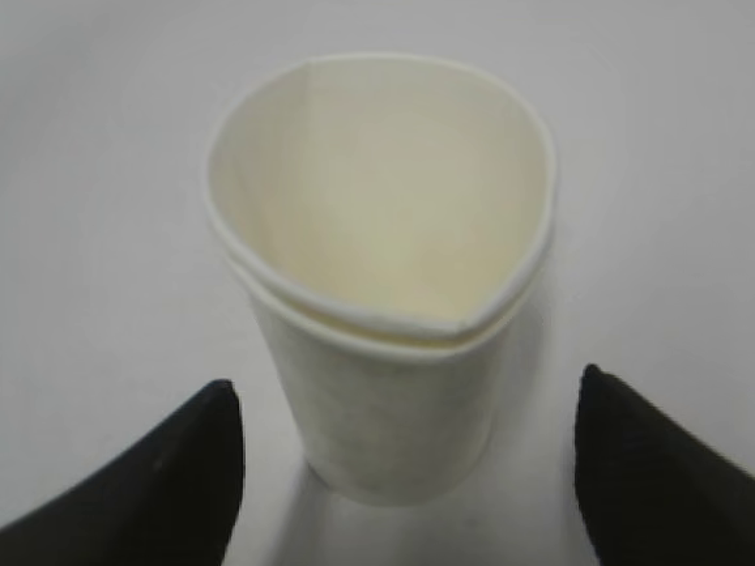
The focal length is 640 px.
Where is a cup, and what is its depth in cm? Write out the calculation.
Position in the image: (382, 182)
Endpoints: (329, 56), (486, 439)
Apparent size = sqrt((486 - 329)^2 + (439 - 56)^2) = 414 px
Actual size: about 10.1 cm
Depth = focal length * actual size / apparent size = 640 * 10.1 / 414 = 15.6 cm
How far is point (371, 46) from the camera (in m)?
0.327
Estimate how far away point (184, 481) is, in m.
0.094
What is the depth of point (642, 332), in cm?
20.1
